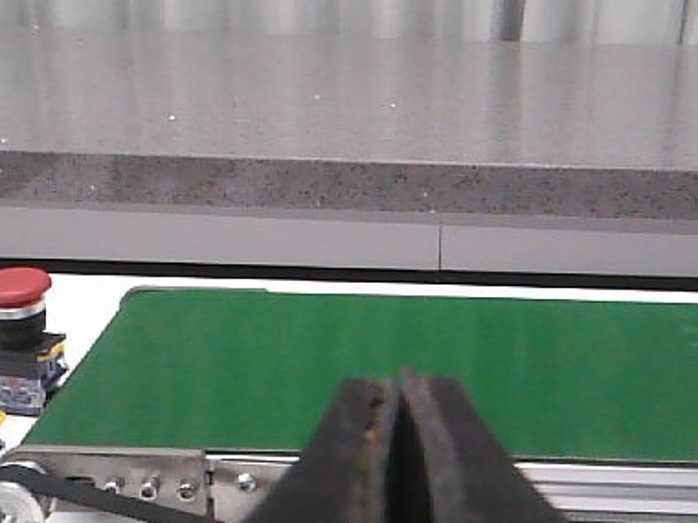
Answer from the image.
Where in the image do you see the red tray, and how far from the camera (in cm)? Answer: not in frame
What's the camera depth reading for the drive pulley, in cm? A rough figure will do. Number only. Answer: 34
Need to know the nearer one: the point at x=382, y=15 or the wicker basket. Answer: no wicker basket in this image
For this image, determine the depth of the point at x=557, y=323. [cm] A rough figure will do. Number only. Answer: 45
